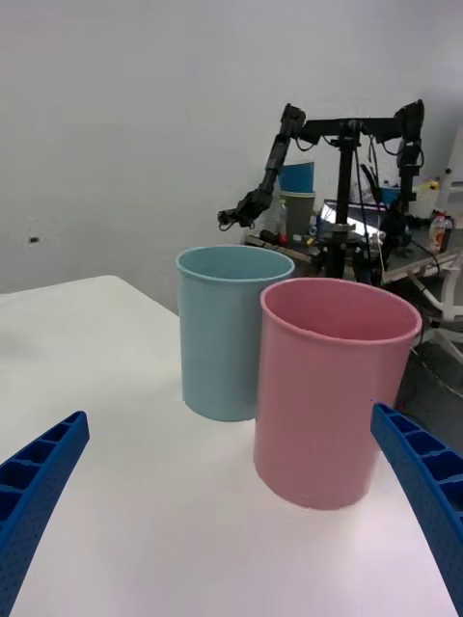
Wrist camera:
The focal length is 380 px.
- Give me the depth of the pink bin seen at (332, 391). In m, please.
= 0.351
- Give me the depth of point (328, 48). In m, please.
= 2.002
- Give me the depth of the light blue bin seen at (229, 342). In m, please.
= 0.494
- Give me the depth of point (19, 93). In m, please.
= 1.214
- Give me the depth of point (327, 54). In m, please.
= 2.010
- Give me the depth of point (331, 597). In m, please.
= 0.341
